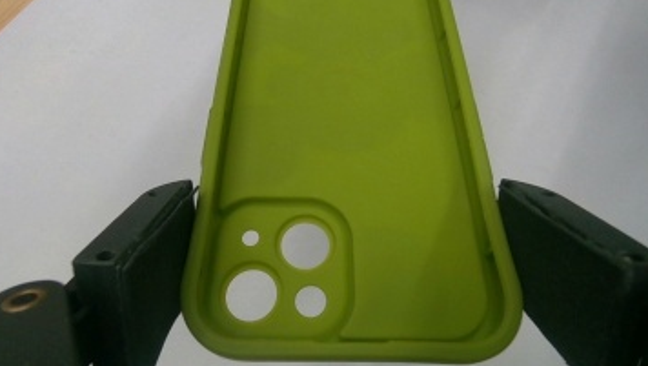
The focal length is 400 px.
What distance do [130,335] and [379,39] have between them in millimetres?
111

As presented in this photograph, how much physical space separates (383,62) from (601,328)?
0.088m

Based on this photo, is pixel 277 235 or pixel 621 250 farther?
pixel 277 235

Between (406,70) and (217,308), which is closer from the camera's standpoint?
(217,308)

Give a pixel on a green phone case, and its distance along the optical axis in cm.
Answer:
(354, 144), 10.3 cm

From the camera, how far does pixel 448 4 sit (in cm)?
13.2

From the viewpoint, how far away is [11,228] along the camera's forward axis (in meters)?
0.255

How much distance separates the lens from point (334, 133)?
0.105 m

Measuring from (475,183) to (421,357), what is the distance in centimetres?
4.1

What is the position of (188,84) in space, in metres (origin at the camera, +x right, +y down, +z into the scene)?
(-0.101, -0.073, 0.288)

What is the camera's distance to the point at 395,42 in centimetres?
12.9

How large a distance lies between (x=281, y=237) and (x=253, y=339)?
0.077ft

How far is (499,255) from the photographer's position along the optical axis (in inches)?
3.37

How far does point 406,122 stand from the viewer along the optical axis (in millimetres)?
107

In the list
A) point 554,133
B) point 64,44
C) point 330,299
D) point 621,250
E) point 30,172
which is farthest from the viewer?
point 64,44

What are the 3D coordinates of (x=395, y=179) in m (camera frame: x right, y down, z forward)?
(0.018, -0.001, 0.099)

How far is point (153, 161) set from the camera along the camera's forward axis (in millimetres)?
266

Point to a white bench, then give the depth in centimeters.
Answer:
(81, 99), 29.3 centimeters

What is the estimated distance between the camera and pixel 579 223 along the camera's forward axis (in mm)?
72
